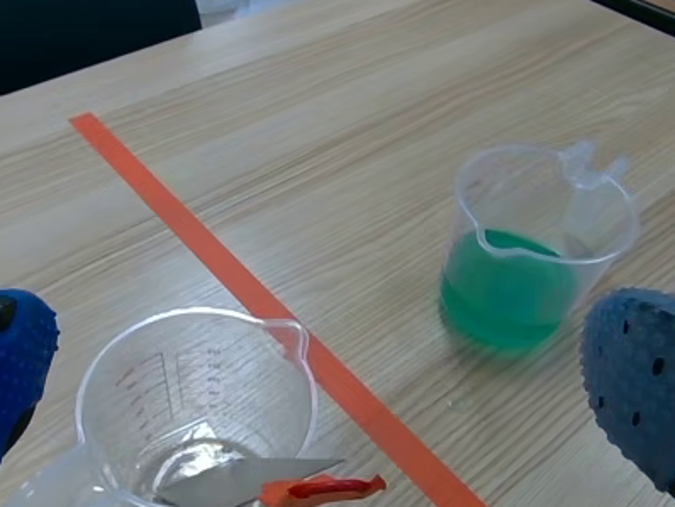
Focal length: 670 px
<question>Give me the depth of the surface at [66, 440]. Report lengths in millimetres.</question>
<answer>321 millimetres</answer>
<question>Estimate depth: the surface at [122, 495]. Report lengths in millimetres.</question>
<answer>223 millimetres</answer>
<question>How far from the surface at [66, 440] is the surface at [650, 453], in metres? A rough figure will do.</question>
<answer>0.30 metres</answer>
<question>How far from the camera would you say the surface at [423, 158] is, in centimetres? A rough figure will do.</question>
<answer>52 centimetres</answer>
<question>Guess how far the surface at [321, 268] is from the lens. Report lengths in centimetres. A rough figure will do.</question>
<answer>43 centimetres</answer>
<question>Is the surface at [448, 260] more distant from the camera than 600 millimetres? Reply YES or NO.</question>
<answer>NO</answer>
